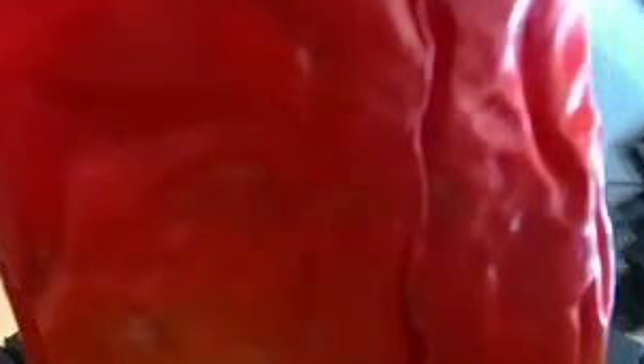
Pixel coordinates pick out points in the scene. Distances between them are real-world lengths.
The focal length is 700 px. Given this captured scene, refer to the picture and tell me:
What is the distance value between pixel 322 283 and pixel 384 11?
0.078 feet

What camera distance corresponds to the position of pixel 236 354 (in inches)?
2.41

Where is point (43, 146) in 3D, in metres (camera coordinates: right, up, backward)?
(-0.024, 0.003, -0.058)

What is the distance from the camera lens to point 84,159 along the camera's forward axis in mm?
58

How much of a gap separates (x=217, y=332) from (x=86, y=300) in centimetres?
1.2

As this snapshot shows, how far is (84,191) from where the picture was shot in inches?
2.31

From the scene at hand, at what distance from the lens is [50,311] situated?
6.0 centimetres

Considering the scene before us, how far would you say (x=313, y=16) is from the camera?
0.189 feet

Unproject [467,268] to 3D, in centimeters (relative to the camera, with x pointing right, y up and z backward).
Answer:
(1.2, -0.7, -6.2)

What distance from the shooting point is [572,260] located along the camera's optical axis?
6.5 cm

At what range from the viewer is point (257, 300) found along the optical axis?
2.39 inches

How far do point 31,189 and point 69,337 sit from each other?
0.045ft

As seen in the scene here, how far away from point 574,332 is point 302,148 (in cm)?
3.0

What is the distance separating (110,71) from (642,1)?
44.33 inches

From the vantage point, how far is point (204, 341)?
0.061 meters

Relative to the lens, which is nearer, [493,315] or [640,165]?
[493,315]

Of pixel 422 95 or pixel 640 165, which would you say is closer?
pixel 422 95

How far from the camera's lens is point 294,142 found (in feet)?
0.194

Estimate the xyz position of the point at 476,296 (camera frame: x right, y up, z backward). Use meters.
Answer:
(0.013, -0.010, -0.063)
